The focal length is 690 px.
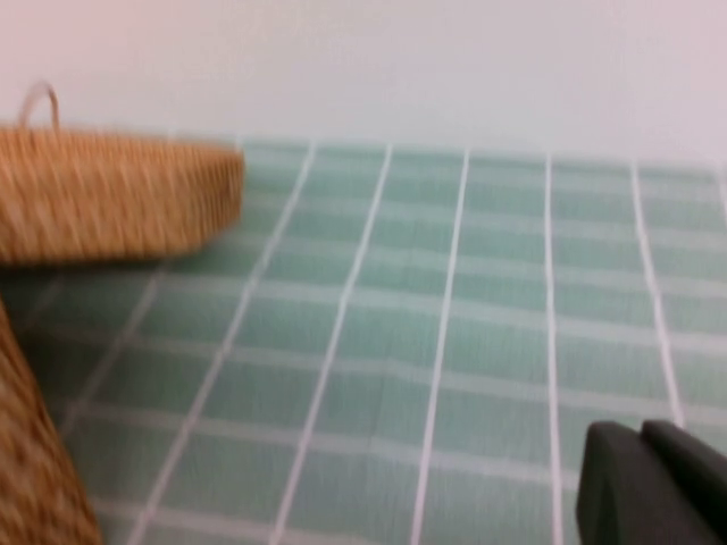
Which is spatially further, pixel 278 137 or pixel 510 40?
pixel 278 137

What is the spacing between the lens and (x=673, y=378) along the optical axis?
0.29 metres

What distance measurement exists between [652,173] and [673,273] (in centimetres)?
9.4

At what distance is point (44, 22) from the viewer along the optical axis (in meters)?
0.41

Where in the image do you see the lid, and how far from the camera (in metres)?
(113, 210), 0.237 metres

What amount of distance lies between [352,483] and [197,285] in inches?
5.30

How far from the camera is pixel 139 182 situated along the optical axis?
0.24 m

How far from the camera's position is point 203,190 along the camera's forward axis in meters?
0.27

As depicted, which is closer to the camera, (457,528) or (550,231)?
(457,528)

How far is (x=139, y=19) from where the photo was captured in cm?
40.1

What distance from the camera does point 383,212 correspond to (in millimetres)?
382

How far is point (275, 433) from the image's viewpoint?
26.9 cm

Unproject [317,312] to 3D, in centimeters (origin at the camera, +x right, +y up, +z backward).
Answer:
(-2.0, -1.2, -32.1)

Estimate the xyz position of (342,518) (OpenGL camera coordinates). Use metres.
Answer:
(-0.007, -0.080, -0.241)

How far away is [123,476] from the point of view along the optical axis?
0.25 metres

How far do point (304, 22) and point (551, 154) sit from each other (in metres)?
0.17

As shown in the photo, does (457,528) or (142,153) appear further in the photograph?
(142,153)

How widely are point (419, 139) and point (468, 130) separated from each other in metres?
0.03
